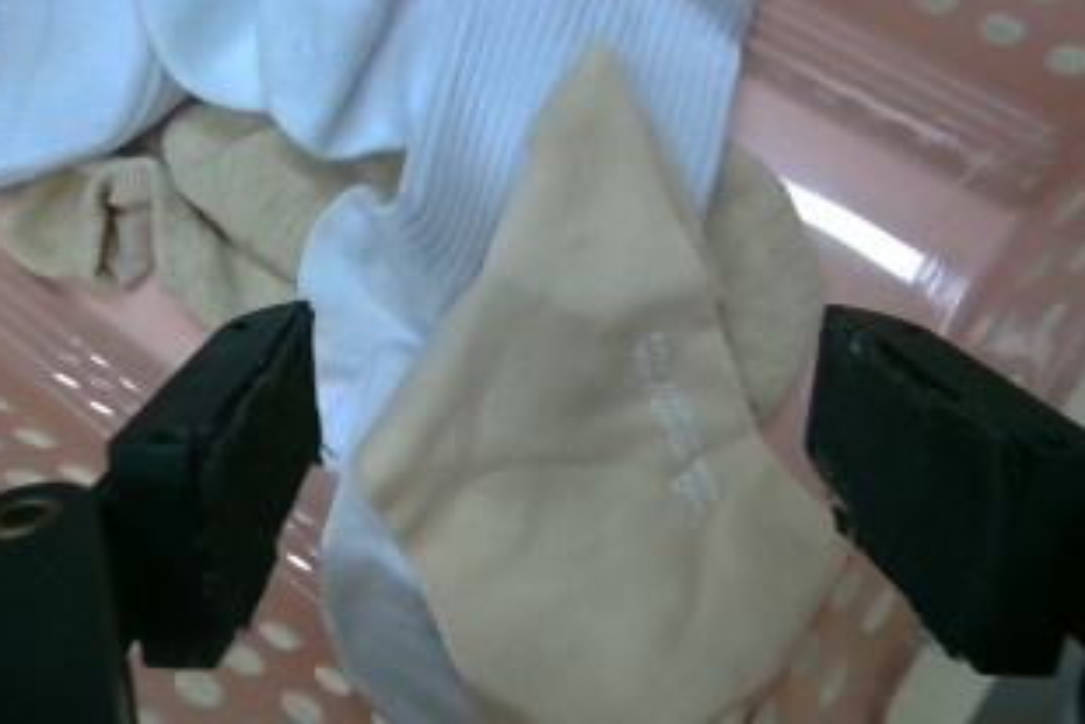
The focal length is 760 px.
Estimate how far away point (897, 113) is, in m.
0.180
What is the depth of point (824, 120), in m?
0.183
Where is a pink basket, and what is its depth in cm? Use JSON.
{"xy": [988, 110], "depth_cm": 17.6}
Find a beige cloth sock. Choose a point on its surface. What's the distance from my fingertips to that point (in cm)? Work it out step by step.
Where the fingertips would meet: at (555, 347), depth ≈ 11.2 cm
Beige cloth sock: at (617, 540), depth ≈ 15.7 cm
Forward = object depth − fingertip depth = 15.7 − 11.2 = 4.5 cm
Right of the fingertips ≈ 1.6 cm
Down from the fingertips ≈ 4.2 cm
Straight-line distance = √(forward² + right² + down²) = √(4.5² + 1.6² + 4.2²) = 6.4 cm
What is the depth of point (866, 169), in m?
0.179
